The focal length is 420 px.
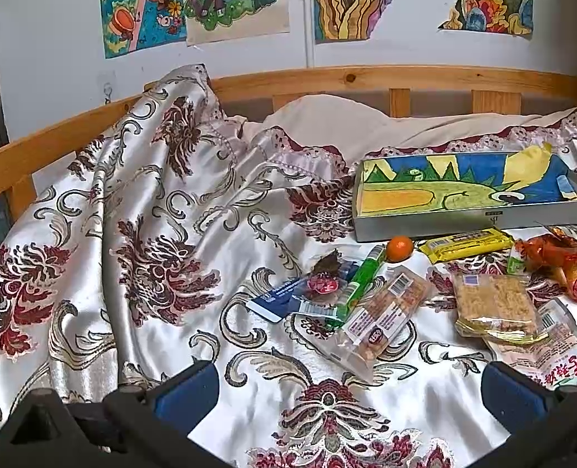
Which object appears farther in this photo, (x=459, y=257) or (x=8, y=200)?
(x=8, y=200)

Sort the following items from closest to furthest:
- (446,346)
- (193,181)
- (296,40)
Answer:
(446,346)
(193,181)
(296,40)

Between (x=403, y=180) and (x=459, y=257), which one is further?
(x=403, y=180)

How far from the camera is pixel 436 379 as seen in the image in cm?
29.1

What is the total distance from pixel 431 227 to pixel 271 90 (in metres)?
0.550

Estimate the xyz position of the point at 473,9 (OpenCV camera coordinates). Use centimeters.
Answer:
(40.6, -53.7, 78.7)

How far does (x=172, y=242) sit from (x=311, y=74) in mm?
545

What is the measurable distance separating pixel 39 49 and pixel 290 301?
1.155 meters

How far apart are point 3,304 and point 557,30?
3.771 ft

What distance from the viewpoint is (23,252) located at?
370 millimetres

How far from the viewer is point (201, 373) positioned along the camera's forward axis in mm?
126

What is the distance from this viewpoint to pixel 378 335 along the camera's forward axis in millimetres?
333

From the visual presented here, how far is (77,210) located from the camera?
481mm

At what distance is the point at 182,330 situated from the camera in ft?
1.188

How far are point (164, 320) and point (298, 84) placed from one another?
26.35 inches

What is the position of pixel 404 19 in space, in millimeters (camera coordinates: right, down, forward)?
(247, -502, 832)

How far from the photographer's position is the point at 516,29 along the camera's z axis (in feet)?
2.568

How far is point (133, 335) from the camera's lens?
319mm

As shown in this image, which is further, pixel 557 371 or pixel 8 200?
pixel 8 200

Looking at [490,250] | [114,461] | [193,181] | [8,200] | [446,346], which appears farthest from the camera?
[193,181]

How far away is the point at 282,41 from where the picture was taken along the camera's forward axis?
2.949ft

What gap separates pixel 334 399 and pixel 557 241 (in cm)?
29.4

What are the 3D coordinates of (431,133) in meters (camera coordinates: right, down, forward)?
(0.282, -0.208, 0.781)
